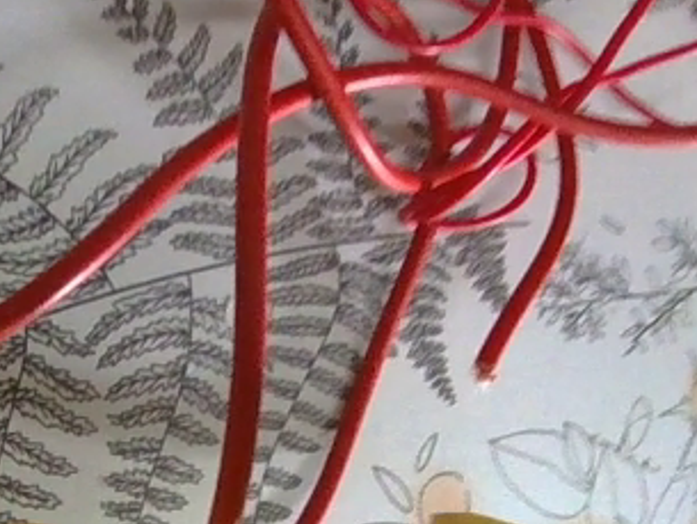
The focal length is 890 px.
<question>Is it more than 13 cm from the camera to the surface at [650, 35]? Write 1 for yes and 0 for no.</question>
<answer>1</answer>
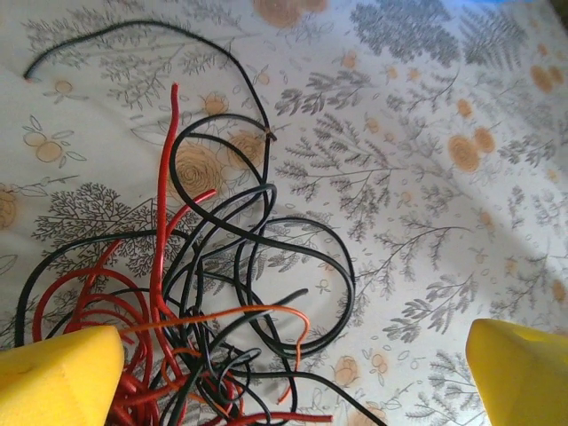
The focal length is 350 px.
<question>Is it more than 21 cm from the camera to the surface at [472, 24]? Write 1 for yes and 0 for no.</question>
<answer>1</answer>
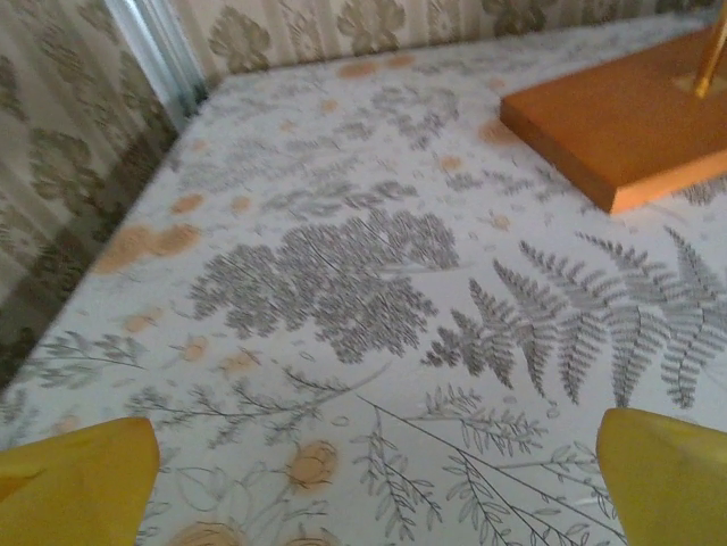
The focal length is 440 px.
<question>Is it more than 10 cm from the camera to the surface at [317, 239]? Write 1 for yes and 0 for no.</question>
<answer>1</answer>
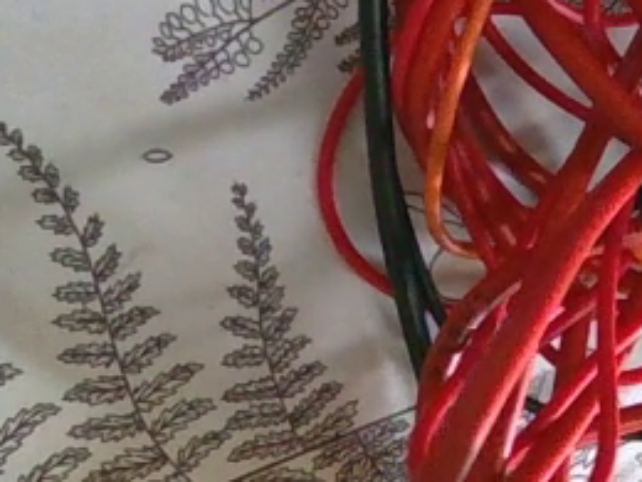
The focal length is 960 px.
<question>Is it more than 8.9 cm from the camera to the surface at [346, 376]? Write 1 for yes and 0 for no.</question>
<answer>1</answer>
